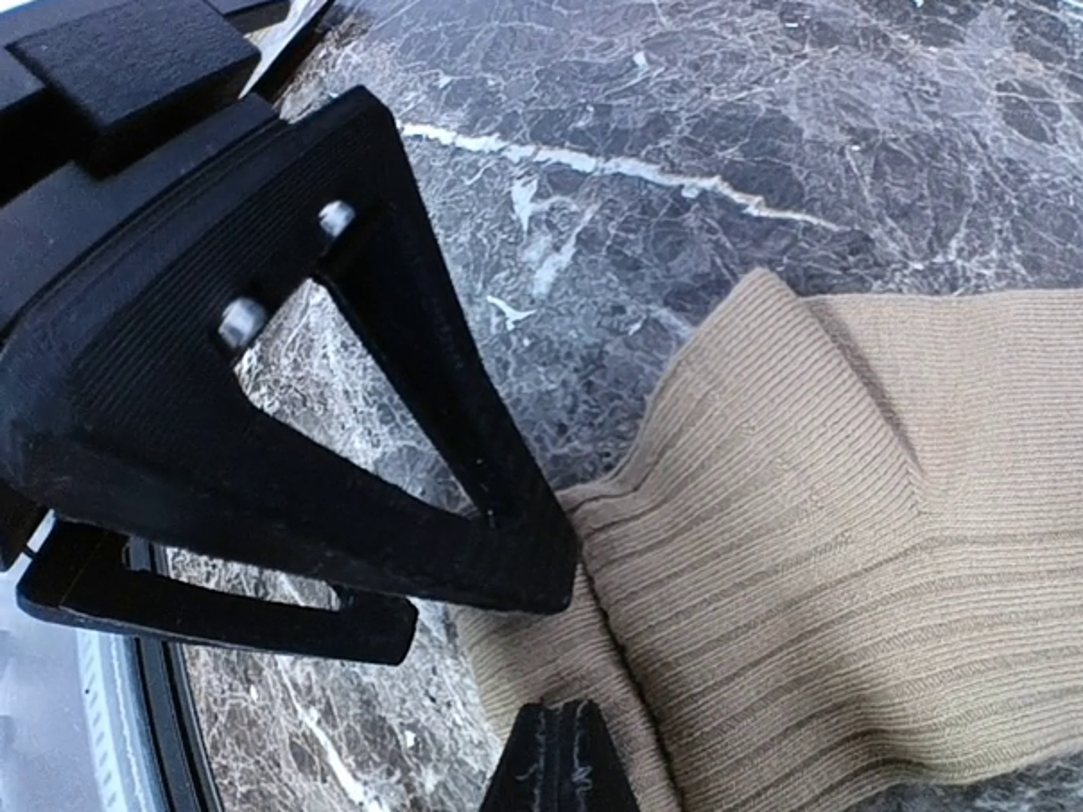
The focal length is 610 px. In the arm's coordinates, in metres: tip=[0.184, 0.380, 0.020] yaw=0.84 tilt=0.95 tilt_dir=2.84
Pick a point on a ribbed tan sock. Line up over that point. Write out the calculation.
Ribbed tan sock: at (866, 535)
Going straight down, the gripper lands at: (589, 724)
Offset right in the image: about 0.051 m
Offset up in the image: about 0.028 m
Image right, in the arm's axes = (cos(yaw), sin(yaw)) = (cos(0.84), sin(0.84)) = (0.667, 0.745)
Image up, in the arm's axes = (-sin(yaw), cos(yaw)) = (-0.745, 0.667)
Move = offset right * image right + offset up * image up = 0.051 * (0.667, 0.745) + 0.028 * (-0.745, 0.667) = (0.013, 0.057) m
New position = tip + move = (0.184, 0.380) + (0.013, 0.057) = (0.197, 0.437) m
Length of the move = sqrt(0.013^2 + 0.057^2) = 0.058 m
Lined up before the move (within 0.02 m)? 0.058 >= 0.02, so no
